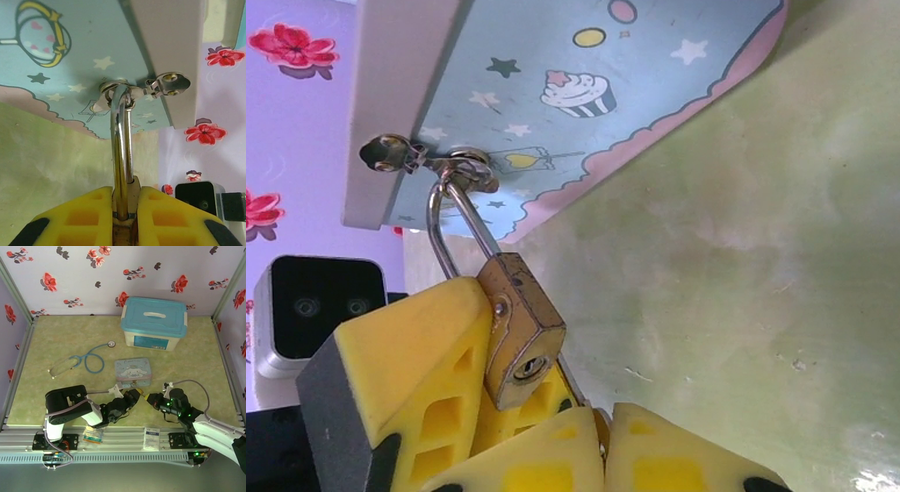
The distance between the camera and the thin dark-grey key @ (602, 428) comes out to 3 in.
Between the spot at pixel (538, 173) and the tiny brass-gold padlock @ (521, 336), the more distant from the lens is the spot at pixel (538, 173).
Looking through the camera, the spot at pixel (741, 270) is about 5 in away.
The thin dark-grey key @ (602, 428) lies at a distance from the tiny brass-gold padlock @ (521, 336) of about 1 in.
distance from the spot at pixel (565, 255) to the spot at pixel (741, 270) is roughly 4 in
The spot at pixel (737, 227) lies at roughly 5 in from the camera.
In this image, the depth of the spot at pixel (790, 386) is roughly 4 in.
